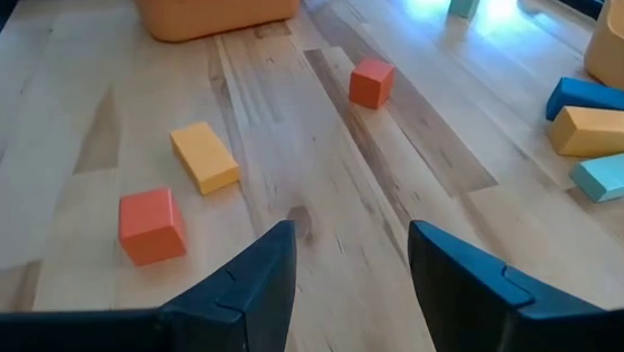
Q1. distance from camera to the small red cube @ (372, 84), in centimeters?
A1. roughly 31.4 centimeters

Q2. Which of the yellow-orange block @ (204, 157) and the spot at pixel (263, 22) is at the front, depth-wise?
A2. the yellow-orange block @ (204, 157)

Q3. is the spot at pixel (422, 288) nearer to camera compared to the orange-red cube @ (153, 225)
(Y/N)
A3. Y

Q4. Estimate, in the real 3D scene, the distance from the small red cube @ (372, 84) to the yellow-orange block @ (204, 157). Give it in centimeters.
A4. roughly 15.3 centimeters

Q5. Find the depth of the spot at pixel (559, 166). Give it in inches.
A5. roughly 11.2 inches

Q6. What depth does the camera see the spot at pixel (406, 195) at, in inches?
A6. roughly 10.3 inches

